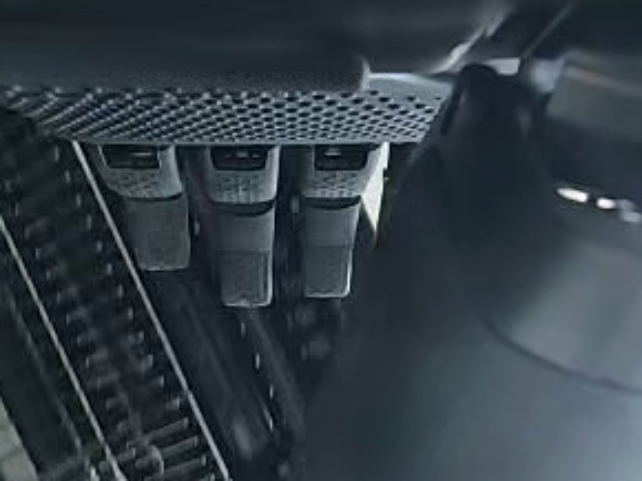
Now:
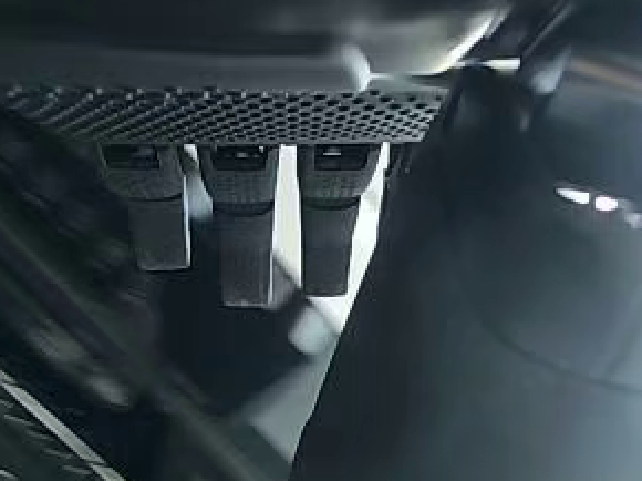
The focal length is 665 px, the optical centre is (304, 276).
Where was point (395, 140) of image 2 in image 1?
on the gripper
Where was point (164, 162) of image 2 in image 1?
on the gripper
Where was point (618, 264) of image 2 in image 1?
on the gripper
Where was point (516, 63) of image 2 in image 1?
on the gripper
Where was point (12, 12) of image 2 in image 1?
on the gripper
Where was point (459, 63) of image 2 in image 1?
on the gripper
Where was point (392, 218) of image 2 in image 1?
on the gripper
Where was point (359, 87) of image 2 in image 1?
on the gripper
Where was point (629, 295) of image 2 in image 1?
on the gripper
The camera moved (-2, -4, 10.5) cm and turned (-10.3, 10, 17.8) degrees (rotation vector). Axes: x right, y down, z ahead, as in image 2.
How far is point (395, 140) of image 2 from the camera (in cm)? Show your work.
Same point in image 1: it moves with the camera, so can't triangulate
Estimated depth ≈ 9.6 cm
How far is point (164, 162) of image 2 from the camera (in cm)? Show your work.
Same point in image 1: it moves with the camera, so can't triangulate
Estimated depth ≈ 12.4 cm
